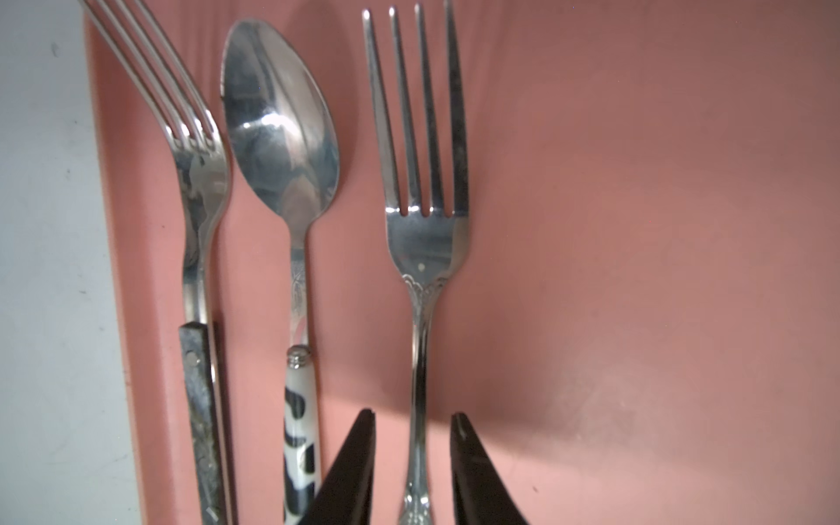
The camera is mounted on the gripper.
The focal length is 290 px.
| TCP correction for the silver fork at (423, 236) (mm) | 3 right, then 51 up |
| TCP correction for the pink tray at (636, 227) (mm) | 62 right, then 58 up |
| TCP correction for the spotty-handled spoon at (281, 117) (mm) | 39 left, then 83 up |
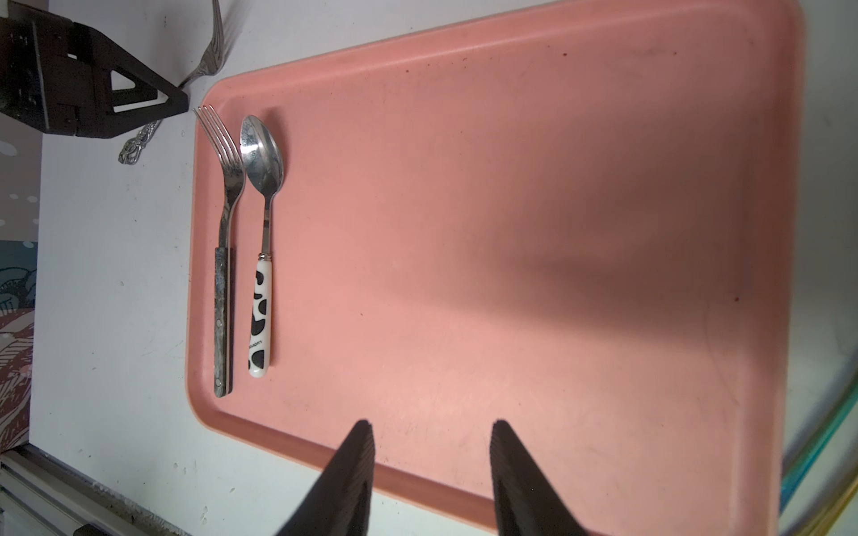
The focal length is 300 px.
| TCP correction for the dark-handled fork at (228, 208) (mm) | 171 left, then 16 up |
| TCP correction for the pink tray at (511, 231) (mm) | 46 right, then 26 up |
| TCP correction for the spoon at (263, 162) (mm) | 128 left, then 51 up |
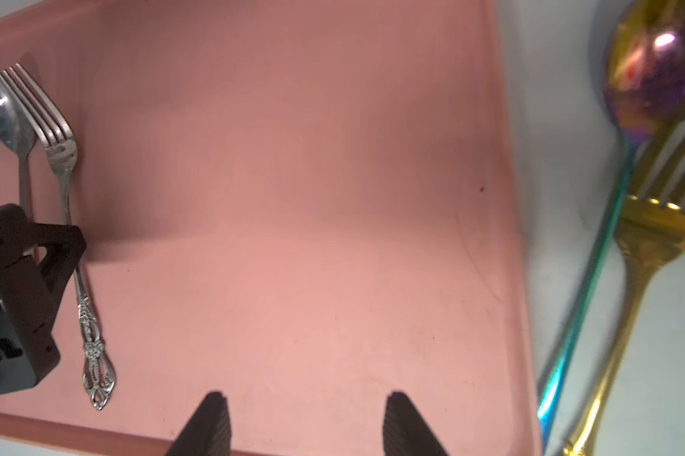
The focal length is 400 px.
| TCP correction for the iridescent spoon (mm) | 132 right, then 69 up |
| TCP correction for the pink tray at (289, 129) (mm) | 10 left, then 20 up |
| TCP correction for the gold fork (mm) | 134 right, then 5 up |
